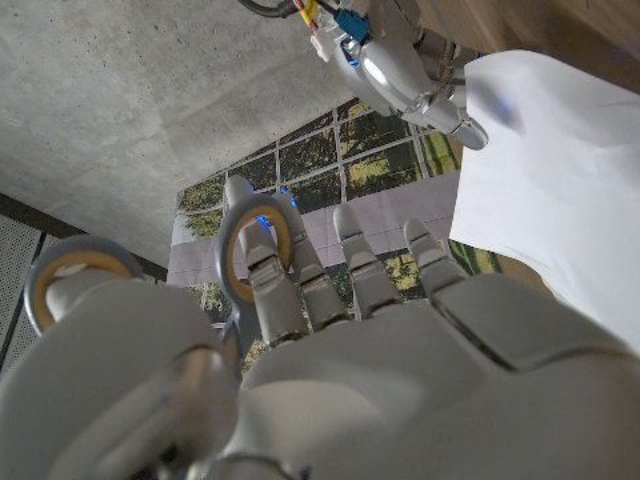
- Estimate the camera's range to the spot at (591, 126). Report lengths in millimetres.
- 228 millimeters
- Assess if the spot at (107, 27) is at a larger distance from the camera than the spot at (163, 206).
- nope
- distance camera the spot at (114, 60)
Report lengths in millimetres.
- 767 millimeters
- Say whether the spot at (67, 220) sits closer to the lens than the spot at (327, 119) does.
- nope
